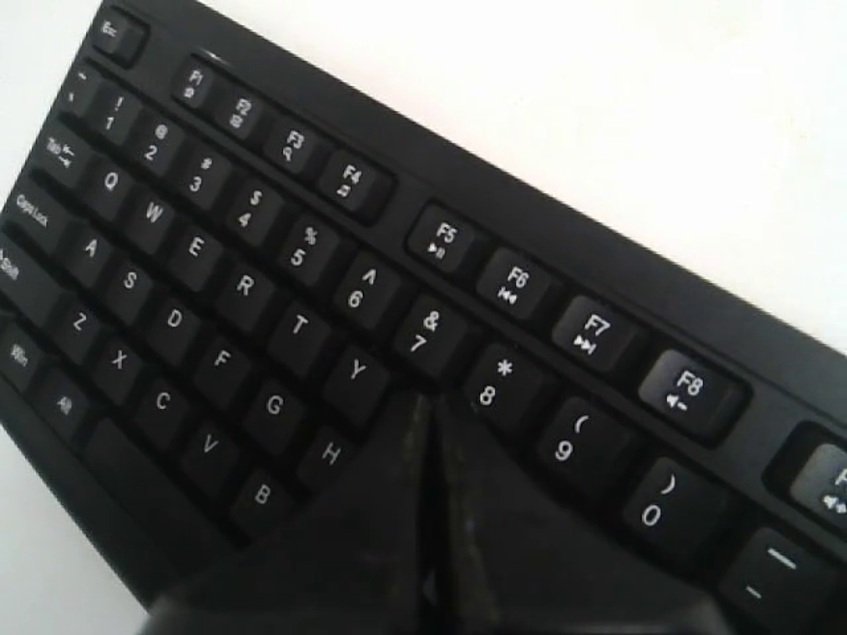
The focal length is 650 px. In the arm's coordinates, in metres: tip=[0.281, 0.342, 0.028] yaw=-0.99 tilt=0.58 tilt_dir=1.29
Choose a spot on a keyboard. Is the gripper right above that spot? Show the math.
Keyboard: pixel (245, 254)
Going straight down, the gripper lands at: (464, 457)
Offset right in the image: about -0.061 m
Offset up in the image: about 0.046 m
Image right, in the arm's axes = (cos(yaw), sin(yaw)) = (cos(-0.99), sin(-0.99)) = (0.549, -0.836)
Image up, in the arm's axes = (-sin(yaw), cos(yaw)) = (0.836, 0.549)
Move = offset right * image right + offset up * image up = -0.061 * (0.549, -0.836) + 0.046 * (0.836, 0.549) = (0.005, 0.076) m
Goal = tip + move = (0.281, 0.342) + (0.005, 0.076) = (0.286, 0.418) m
Length of the move = sqrt(0.005^2 + 0.076^2) = 0.076 m
Lined up (within 0.02 m)? 0.076 >= 0.02, so no
